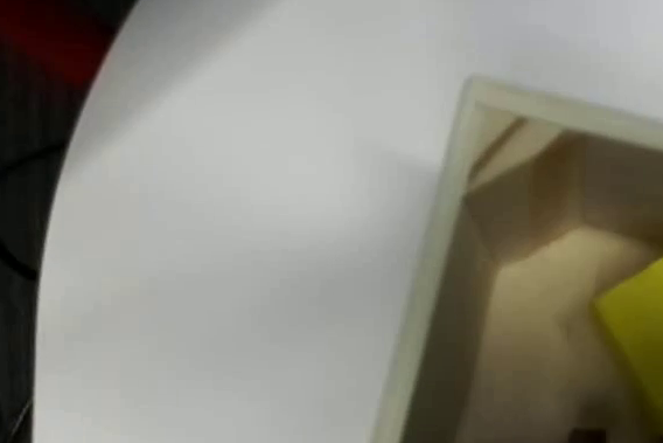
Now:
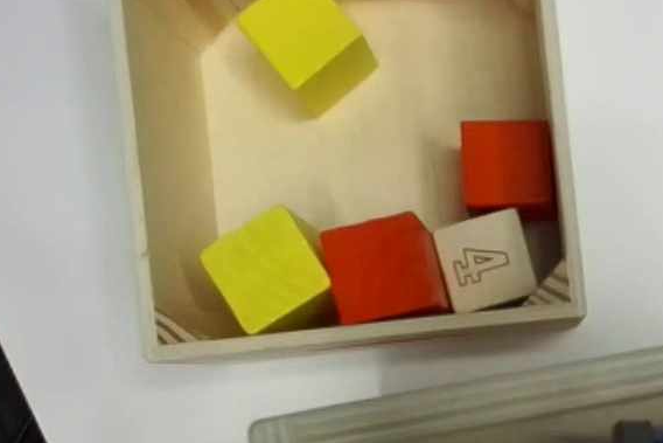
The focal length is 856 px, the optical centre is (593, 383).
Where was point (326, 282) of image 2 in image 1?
out of view
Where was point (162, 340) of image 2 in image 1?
out of view
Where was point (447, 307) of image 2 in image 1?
out of view
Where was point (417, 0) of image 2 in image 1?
out of view
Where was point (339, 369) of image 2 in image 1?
out of view
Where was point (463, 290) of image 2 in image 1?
out of view
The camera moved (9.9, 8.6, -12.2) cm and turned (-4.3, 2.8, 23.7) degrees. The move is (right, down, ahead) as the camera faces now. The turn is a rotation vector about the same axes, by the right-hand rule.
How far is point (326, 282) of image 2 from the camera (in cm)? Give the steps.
Match in image 1: out of view, so can't triangulate
Depth ~ 25.4 cm
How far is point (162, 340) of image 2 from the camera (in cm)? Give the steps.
Match in image 1: out of view, so can't triangulate
Depth ~ 25.3 cm
